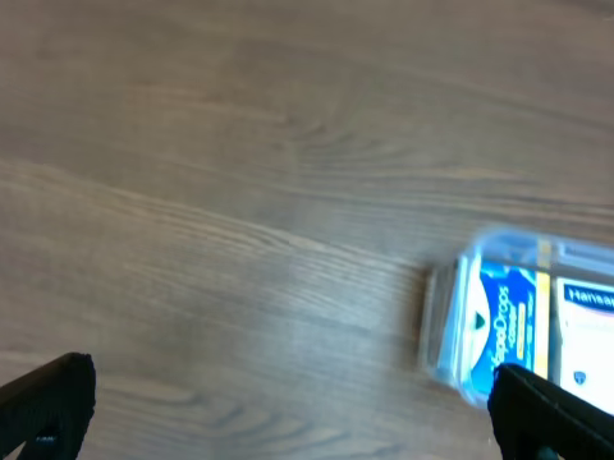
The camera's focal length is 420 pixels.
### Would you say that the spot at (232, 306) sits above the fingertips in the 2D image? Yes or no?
yes

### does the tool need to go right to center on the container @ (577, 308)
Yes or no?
yes

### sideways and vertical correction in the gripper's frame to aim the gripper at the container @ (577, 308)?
right: 0.248 m, down: 0.144 m

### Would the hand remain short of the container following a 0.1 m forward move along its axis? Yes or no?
yes

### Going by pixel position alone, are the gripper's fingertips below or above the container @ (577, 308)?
below

